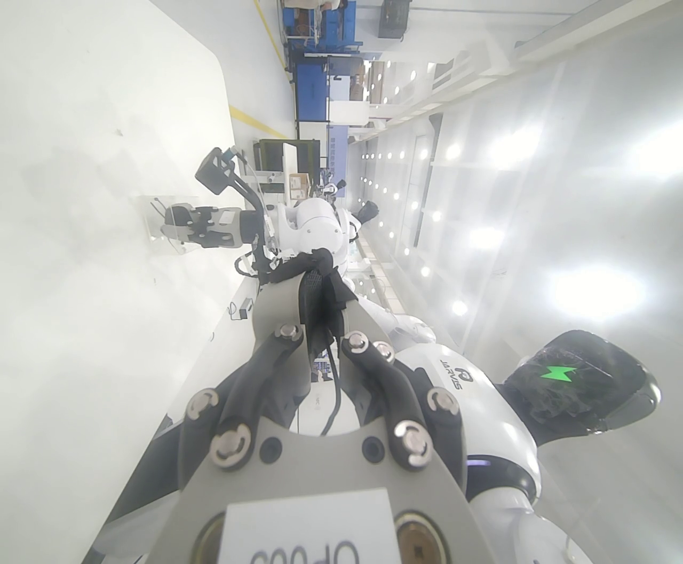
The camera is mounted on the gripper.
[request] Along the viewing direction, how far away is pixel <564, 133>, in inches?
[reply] 154.9 inches.
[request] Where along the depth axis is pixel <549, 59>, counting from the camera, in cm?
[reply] 413.4 centimeters.
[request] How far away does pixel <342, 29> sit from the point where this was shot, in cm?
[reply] 451.6 centimeters.
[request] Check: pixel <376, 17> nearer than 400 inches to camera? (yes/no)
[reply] Yes.
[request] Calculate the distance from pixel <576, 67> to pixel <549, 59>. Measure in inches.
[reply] 19.5 inches.
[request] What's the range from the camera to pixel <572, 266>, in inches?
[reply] 147.7 inches.
